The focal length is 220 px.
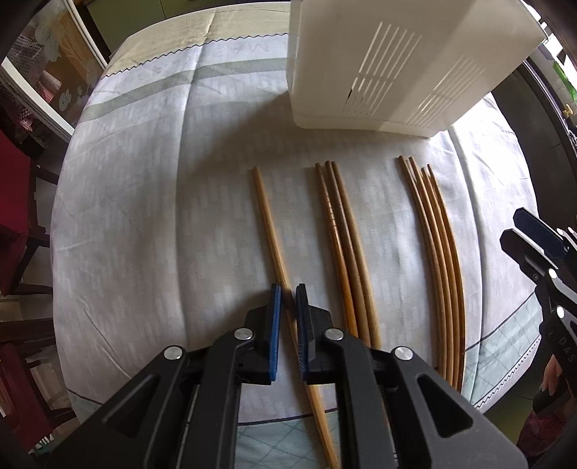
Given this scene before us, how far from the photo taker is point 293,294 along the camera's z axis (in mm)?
129

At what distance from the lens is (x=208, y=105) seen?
0.486ft

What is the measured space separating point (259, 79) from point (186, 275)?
0.16 meters

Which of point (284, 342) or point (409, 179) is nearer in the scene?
point (284, 342)

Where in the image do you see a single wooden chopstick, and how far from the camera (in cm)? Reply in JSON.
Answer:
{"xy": [266, 223], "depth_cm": 13.4}

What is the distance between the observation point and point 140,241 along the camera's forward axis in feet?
0.41

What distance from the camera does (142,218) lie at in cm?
12.9

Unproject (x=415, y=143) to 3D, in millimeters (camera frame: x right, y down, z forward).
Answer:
(107, -77, 155)

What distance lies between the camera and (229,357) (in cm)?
6.6

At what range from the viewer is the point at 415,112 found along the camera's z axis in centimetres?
12.1

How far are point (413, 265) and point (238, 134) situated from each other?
0.15m

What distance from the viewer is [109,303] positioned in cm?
11.7

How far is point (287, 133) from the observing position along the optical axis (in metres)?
0.15

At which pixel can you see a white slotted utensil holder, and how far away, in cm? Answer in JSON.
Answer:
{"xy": [379, 70], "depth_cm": 8.8}

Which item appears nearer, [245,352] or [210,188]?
[245,352]

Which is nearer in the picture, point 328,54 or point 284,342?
point 328,54

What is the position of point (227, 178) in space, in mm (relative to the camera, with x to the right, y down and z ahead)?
(-39, -36, 138)

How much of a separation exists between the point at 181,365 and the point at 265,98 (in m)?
0.18
